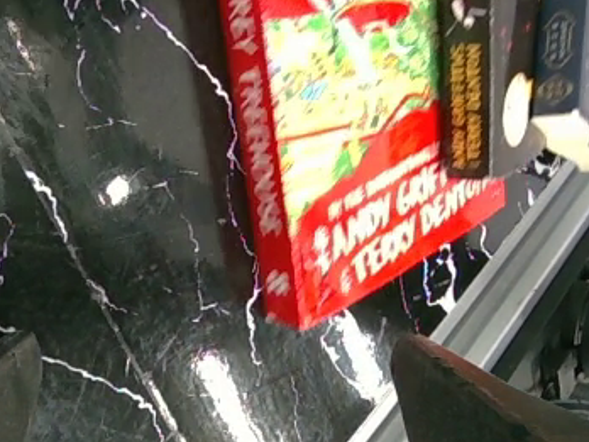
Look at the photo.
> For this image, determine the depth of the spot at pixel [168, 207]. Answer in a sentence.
From the viewpoint of this photo, the spot at pixel [168, 207] is 17.3 cm away.
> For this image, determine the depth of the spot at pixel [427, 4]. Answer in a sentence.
From the viewpoint of this photo, the spot at pixel [427, 4] is 21.9 cm away.
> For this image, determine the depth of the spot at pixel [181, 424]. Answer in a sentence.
From the viewpoint of this photo, the spot at pixel [181, 424] is 18.4 cm away.
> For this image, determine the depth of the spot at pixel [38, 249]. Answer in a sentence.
From the viewpoint of this photo, the spot at pixel [38, 249] is 14.6 cm away.
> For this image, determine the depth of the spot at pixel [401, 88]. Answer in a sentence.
From the viewpoint of this photo, the spot at pixel [401, 88] is 21.5 cm away.
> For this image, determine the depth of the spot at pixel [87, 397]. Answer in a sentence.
From the viewpoint of this photo, the spot at pixel [87, 397] is 15.9 cm away.
